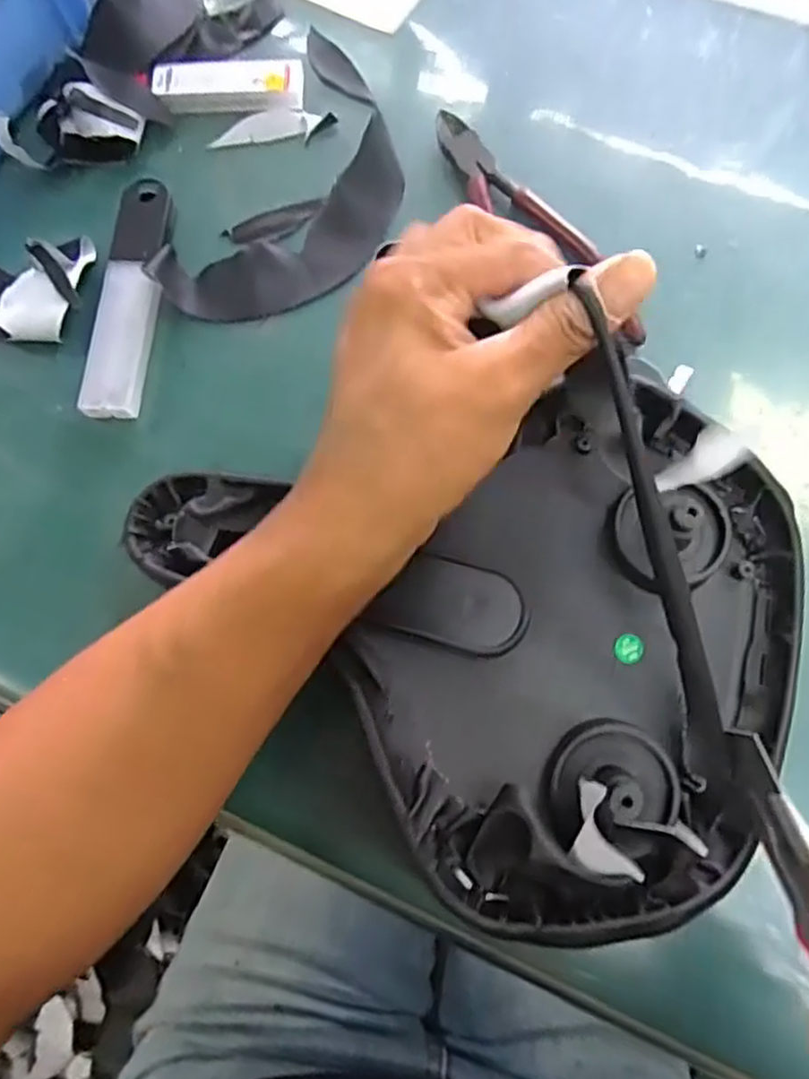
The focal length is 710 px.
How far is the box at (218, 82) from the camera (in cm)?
38.5
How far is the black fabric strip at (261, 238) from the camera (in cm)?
36.5
